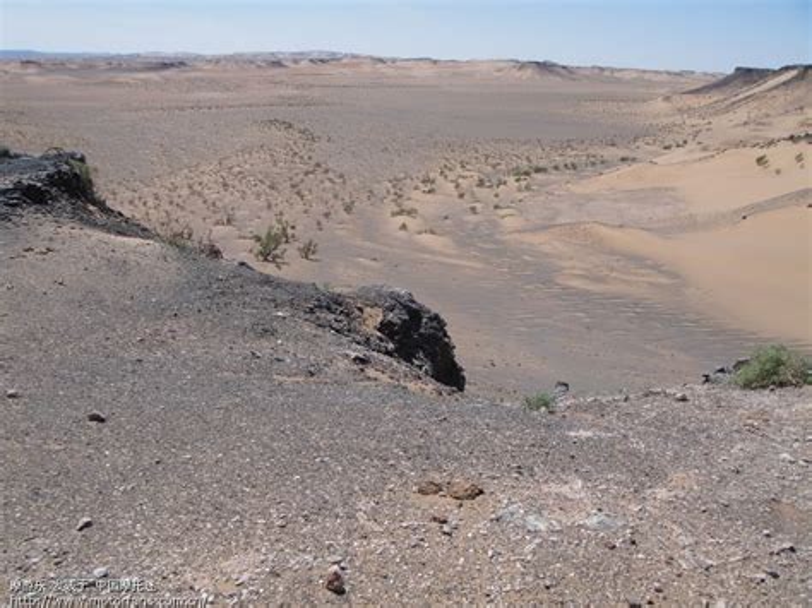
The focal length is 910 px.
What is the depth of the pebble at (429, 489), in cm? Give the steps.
Opposite edges: (416, 488), (442, 487)
Physical size: about 17.3 cm
Size in the image = sqrt((442 - 416)^2 + (488 - 487)^2) = 26 px
Distance = focal length * physical size / size in the image = 910 * 17.3 / 26 = 605.5 cm
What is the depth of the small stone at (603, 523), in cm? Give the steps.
Opposite edges: (583, 520), (624, 523)
Physical size: about 25.5 cm
Size in the image = sqrt((624 - 583)^2 + (523 - 520)^2) = 41 px
Distance = focal length * physical size / size in the image = 910 * 25.5 / 41 = 566.0 cm
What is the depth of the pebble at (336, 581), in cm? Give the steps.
Opposite edges: (336, 564), (336, 595)
Physical size: about 16.2 cm
Size in the image = 595 - 564 = 31 px
Distance = focal length * physical size / size in the image = 910 * 16.2 / 31 = 475.5 cm
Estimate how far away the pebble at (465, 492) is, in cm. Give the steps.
Opposite edges: (446, 491), (484, 491)
Physical size: about 24.8 cm
Size in the image = 484 - 446 = 38 px
Distance = focal length * physical size / size in the image = 910 * 24.8 / 38 = 593.9 cm
